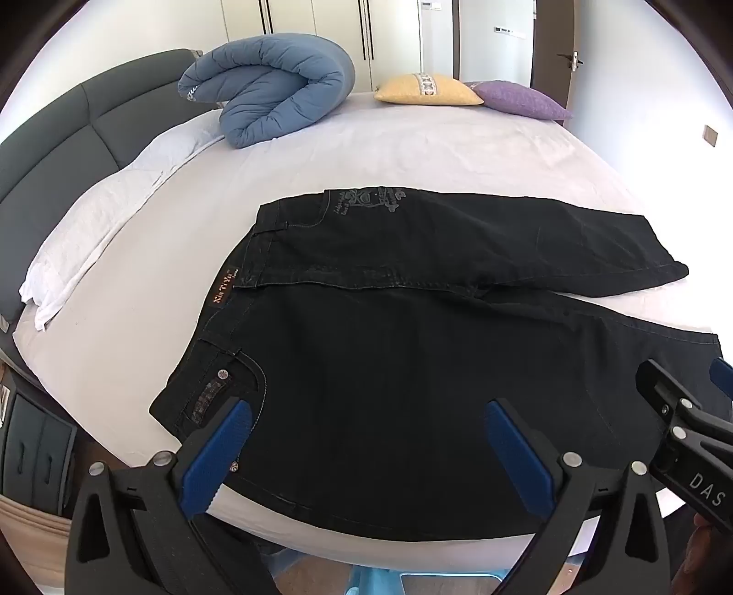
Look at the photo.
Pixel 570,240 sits 0.30 meters from the camera.
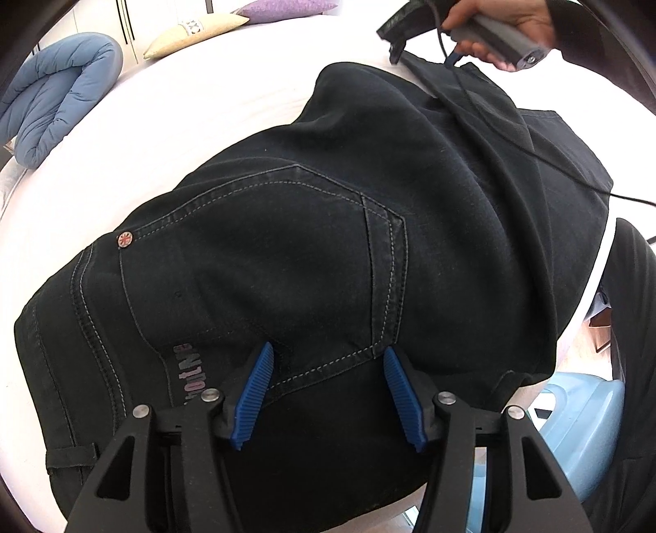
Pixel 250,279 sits 0.12 meters from the camera.
